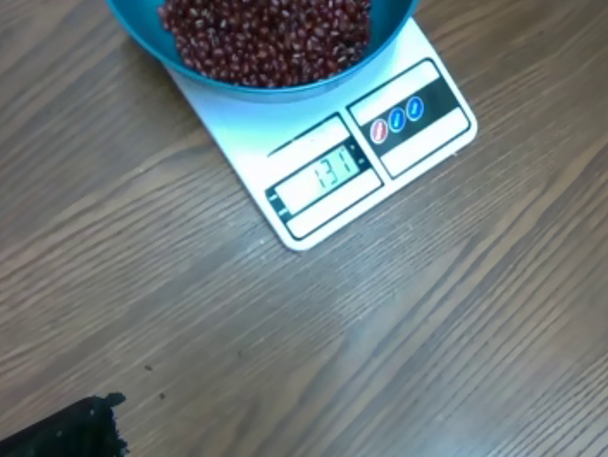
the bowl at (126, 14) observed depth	29 centimeters.
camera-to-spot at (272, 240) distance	37 centimeters.
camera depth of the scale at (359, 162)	36 centimeters.
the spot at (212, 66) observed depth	33 centimeters.
